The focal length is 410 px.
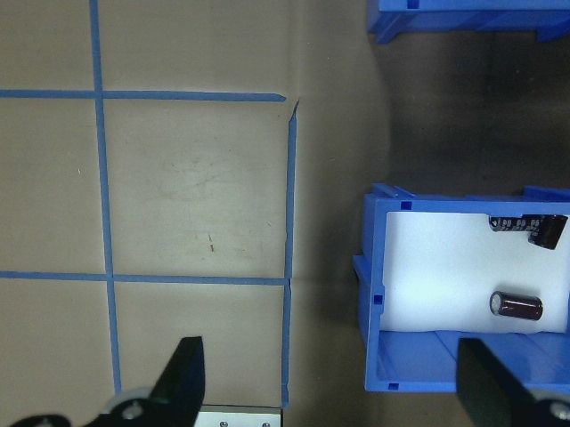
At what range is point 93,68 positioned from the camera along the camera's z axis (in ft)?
1.66

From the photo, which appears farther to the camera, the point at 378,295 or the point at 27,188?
the point at 27,188

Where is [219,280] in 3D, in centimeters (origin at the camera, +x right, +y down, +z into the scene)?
(-9.3, 9.0, 55.2)

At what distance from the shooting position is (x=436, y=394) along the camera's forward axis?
57.6cm

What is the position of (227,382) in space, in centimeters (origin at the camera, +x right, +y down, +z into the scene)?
(-8.6, 23.8, 58.0)

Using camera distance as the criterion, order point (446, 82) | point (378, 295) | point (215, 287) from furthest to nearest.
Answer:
point (215, 287), point (446, 82), point (378, 295)

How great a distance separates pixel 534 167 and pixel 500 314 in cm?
18.8

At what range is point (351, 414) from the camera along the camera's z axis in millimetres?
585

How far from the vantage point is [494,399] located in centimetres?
11.2

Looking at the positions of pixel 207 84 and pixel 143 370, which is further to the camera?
pixel 143 370

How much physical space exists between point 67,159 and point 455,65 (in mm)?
497

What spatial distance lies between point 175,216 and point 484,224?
39.0 cm

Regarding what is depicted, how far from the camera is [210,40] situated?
497 mm

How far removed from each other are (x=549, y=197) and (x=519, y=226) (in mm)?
57

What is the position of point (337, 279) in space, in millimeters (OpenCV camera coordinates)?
(64, 88, 549)

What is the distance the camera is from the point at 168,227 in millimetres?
540

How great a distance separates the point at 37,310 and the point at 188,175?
0.941 feet

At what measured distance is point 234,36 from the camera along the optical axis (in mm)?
495

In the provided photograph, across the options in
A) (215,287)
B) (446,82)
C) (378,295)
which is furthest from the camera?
(215,287)

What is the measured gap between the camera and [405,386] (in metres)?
0.42

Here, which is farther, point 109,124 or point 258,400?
point 258,400

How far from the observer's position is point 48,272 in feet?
1.82

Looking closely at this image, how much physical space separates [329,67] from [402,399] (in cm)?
46.0
